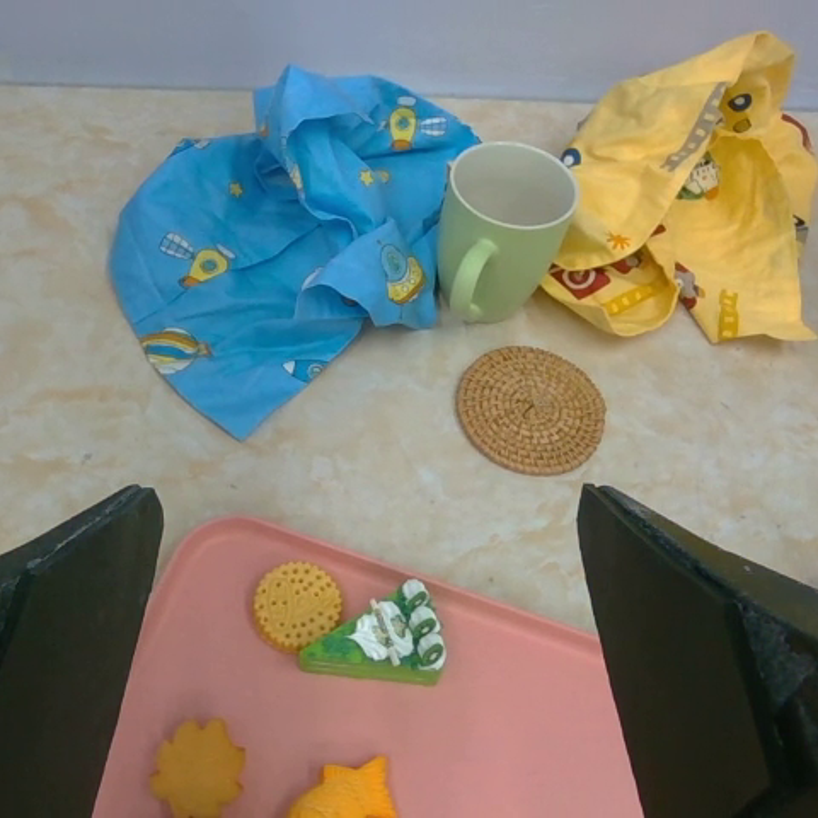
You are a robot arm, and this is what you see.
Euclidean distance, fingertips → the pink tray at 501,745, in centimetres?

The gap is 27.3 centimetres.

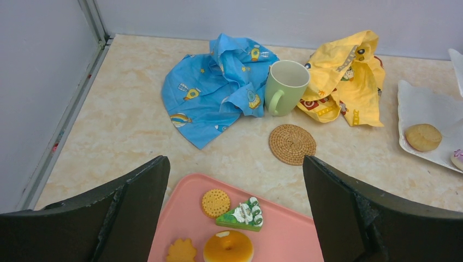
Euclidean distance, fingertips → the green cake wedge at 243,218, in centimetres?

The gap is 23.2 centimetres.

